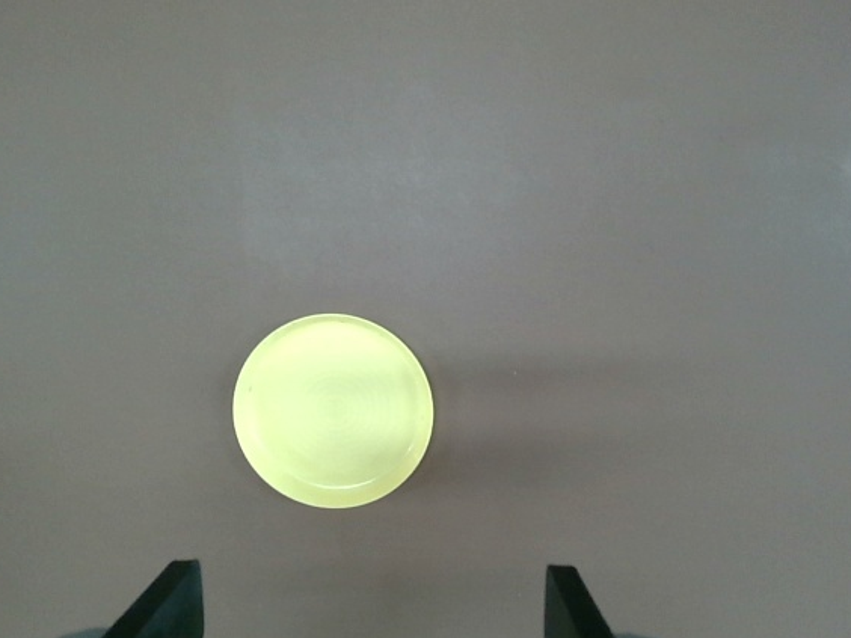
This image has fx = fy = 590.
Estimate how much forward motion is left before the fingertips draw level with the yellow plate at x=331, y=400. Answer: 389mm
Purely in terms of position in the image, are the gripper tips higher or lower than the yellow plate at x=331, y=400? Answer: lower
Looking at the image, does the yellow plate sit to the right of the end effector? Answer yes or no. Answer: no
